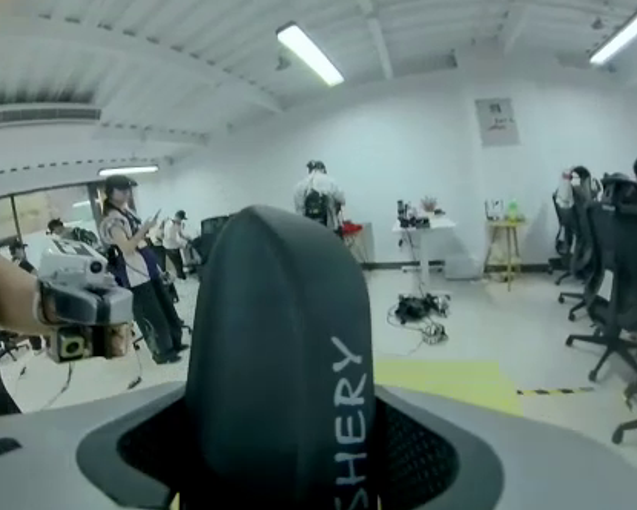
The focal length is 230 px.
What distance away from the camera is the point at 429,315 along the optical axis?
211.4 cm

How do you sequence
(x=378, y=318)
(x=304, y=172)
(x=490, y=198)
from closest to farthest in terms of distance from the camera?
(x=378, y=318), (x=490, y=198), (x=304, y=172)

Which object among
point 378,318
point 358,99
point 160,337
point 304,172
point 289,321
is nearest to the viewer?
point 289,321

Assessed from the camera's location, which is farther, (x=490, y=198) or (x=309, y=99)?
(x=309, y=99)

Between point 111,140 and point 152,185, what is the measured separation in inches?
109.21

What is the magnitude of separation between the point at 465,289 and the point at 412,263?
0.99 meters

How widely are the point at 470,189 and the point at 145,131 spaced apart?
4.94 m

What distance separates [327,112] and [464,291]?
307.6cm

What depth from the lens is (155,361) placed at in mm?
1639

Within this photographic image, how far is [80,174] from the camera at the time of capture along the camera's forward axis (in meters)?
3.16

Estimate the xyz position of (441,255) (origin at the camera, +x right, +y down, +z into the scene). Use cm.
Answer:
(177.1, -0.9, 323.3)

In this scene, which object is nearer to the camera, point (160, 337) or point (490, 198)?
point (160, 337)

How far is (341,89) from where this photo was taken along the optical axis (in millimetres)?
3156

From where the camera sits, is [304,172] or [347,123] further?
[304,172]

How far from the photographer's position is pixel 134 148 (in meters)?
3.23

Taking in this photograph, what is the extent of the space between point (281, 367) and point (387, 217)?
3.54 m

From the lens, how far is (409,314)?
212.9 centimetres

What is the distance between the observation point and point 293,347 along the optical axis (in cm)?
8.8

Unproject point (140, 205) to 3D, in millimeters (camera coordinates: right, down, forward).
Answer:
(-4595, -1421, 4974)

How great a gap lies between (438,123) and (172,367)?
13.455ft

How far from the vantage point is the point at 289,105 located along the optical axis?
3512 mm

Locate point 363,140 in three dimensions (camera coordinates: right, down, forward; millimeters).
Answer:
(669, -1650, 3237)

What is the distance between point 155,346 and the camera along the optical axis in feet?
5.16
